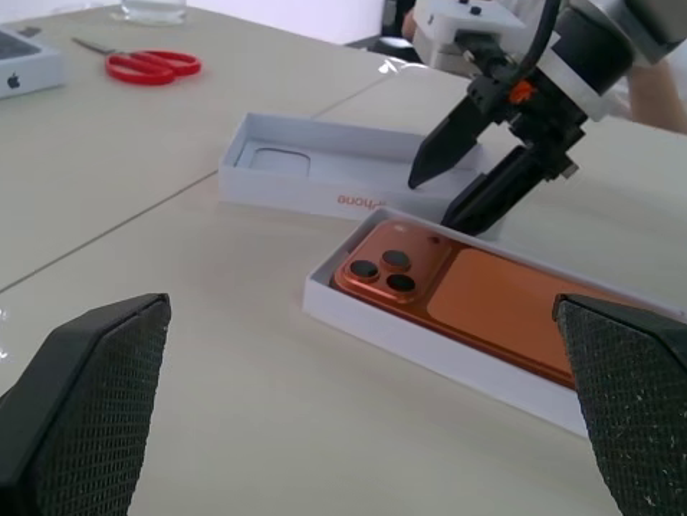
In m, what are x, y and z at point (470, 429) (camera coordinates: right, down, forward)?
(0.050, 0.068, 0.226)

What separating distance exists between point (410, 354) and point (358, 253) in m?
0.059

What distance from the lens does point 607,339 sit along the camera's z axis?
88mm

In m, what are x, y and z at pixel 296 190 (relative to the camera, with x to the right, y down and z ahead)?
(-0.029, -0.042, 0.350)

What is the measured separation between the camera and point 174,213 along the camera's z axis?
333 mm

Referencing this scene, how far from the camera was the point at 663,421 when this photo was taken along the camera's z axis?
0.074 metres

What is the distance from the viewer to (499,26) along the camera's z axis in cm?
28.8

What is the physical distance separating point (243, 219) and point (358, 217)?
0.071 m

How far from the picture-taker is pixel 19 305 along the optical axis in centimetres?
25.1

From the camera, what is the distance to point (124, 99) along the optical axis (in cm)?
47.0

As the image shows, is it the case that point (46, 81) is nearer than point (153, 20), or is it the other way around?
point (46, 81)

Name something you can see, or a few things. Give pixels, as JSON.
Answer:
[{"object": "lid", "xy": [325, 170]}, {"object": "seated person", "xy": [658, 99]}]

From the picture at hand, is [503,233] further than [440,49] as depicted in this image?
Yes

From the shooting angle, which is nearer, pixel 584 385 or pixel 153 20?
pixel 584 385

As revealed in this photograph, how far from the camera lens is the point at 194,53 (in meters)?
0.603

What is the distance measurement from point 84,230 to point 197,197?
0.240 feet

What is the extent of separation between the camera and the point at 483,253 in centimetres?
30.3

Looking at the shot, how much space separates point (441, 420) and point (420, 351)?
35 millimetres
